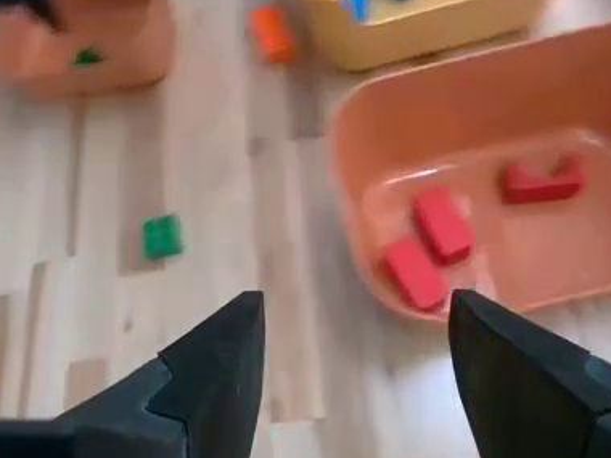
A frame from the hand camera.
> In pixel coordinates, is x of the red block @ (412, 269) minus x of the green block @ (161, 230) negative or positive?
positive
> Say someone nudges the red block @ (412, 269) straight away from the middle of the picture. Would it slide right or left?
right
